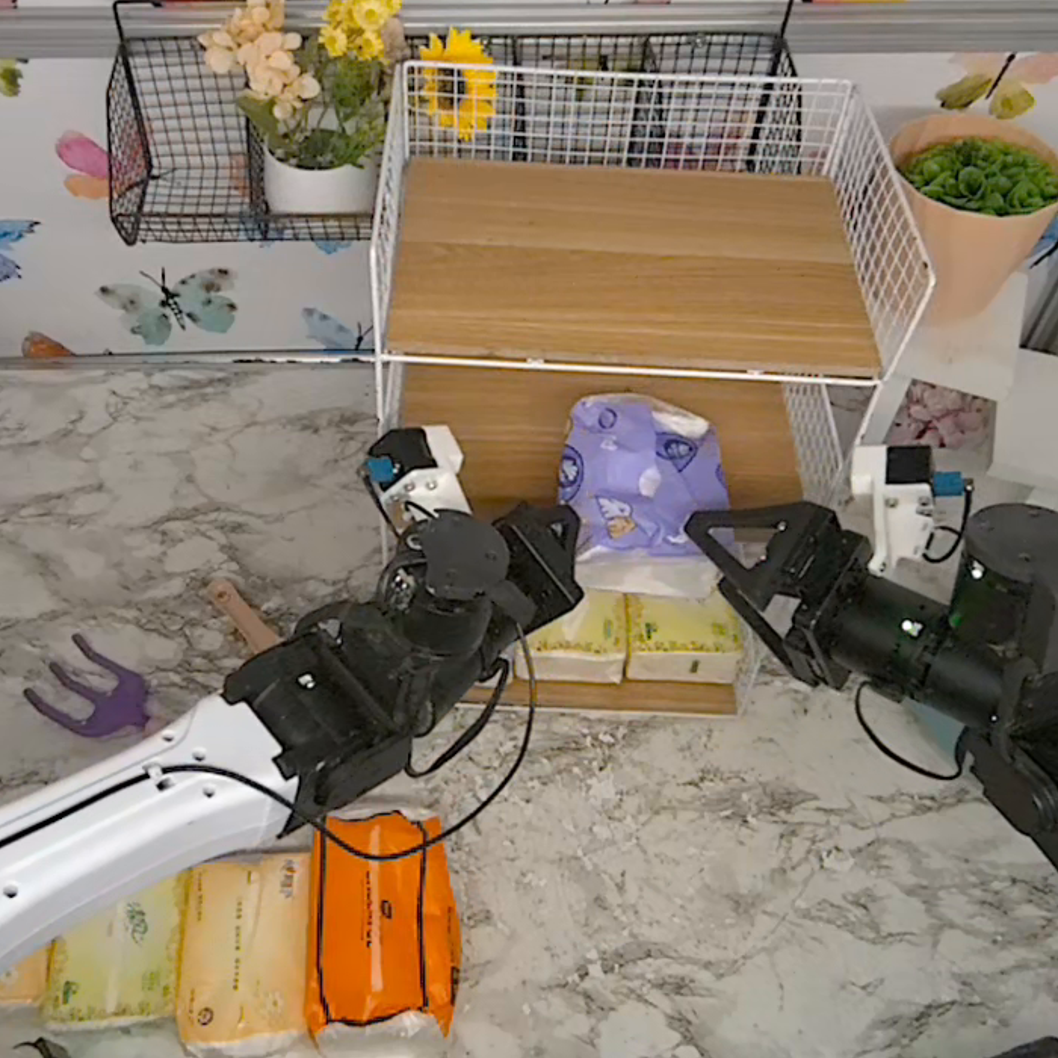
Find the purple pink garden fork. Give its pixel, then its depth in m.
(109, 712), 0.971 m
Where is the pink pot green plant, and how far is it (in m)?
(987, 203), 0.851 m
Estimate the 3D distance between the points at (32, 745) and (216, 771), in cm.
50.8
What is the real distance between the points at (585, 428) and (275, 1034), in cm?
46.8
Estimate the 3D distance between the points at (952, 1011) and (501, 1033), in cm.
32.9
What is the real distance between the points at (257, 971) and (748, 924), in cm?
36.9
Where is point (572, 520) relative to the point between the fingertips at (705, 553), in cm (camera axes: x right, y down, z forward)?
-8.1, -2.0, 2.6
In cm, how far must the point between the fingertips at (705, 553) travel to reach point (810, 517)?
10.0
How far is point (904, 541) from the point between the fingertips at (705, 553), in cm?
11.8
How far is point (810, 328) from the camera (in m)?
0.69
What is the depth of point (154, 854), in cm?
49.4
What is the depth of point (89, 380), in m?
1.23
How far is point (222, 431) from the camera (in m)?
1.18
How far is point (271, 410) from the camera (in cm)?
120.6
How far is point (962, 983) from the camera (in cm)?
83.7
